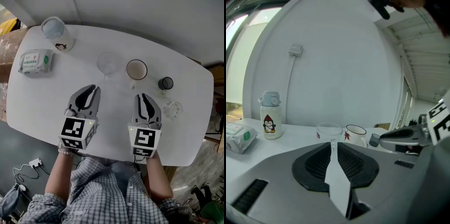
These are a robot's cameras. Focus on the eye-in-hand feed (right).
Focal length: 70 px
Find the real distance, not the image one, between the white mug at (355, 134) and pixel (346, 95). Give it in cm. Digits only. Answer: 41.9
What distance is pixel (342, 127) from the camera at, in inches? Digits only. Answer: 24.2
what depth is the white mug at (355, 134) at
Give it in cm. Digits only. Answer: 20.1
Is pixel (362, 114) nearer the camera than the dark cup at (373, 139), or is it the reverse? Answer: dark cup at (373, 139)
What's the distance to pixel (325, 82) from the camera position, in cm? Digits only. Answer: 45.6
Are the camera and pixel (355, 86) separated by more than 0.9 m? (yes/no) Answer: no
